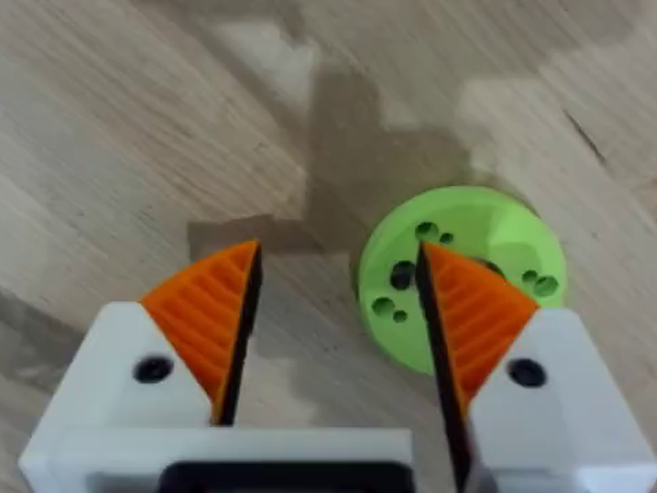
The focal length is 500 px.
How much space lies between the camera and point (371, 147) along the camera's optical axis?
207 millimetres

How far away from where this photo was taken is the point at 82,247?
0.224 m

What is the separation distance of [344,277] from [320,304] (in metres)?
0.018

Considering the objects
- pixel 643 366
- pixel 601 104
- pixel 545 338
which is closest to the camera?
pixel 545 338

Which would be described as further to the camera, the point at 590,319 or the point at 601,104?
the point at 590,319

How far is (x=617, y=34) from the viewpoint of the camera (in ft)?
0.622

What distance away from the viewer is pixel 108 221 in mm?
220

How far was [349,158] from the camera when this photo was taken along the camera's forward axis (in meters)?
0.208

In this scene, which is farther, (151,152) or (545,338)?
(151,152)

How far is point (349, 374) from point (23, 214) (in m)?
0.166

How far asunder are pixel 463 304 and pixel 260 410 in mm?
159

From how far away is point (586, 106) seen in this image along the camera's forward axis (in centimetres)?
20.0

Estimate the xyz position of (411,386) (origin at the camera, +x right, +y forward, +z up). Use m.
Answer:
(0.042, 0.255, -0.071)

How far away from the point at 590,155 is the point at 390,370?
0.134 m

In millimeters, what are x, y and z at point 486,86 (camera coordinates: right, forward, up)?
(63, 197, 63)

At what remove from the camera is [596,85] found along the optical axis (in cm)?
19.7

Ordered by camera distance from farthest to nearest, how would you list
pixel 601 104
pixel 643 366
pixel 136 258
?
pixel 643 366, pixel 136 258, pixel 601 104

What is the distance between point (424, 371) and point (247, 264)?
0.112 m

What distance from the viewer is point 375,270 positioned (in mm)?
208

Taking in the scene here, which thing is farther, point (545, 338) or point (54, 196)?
point (54, 196)

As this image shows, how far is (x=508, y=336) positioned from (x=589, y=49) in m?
0.133

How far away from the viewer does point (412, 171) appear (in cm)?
21.1

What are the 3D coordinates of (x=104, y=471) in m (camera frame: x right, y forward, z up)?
(-0.044, 0.099, -0.044)
